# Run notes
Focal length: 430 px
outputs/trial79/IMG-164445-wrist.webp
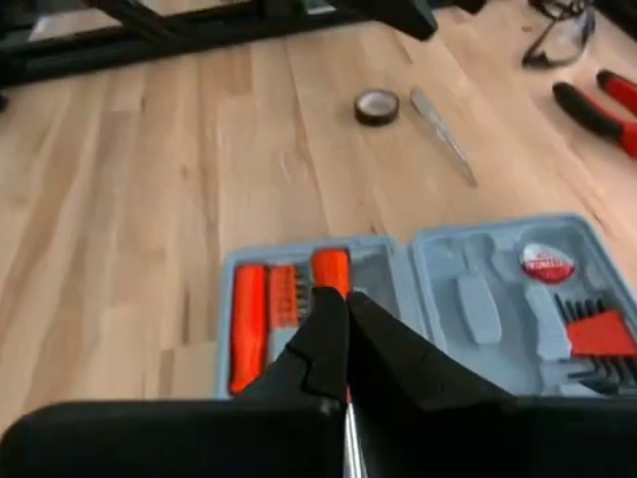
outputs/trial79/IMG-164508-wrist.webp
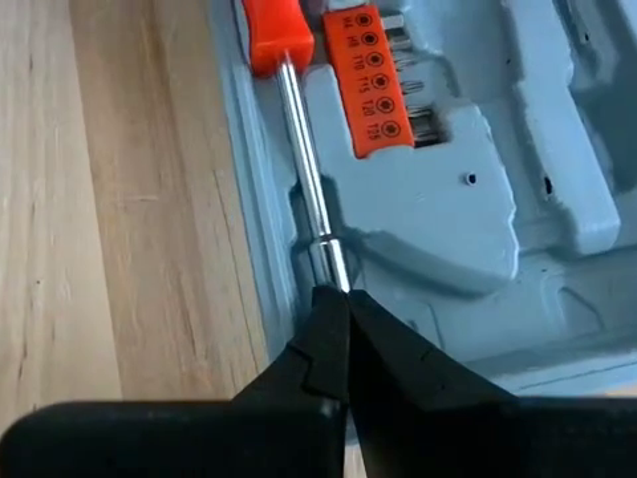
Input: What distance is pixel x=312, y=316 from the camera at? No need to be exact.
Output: about 9 centimetres
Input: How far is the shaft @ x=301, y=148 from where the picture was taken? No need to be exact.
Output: about 11 centimetres
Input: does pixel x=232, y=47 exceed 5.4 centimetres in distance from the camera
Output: yes
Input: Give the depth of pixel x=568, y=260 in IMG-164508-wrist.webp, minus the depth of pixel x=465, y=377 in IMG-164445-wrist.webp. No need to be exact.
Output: 5 centimetres
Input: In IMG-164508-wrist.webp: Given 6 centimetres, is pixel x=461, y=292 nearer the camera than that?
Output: no
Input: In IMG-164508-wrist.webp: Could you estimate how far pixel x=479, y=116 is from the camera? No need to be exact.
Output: about 11 centimetres
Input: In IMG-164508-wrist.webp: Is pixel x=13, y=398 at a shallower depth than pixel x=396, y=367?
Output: no
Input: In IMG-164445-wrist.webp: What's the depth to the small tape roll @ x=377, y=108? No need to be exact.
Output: about 42 centimetres
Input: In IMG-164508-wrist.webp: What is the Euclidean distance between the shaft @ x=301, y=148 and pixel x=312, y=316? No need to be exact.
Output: about 4 centimetres
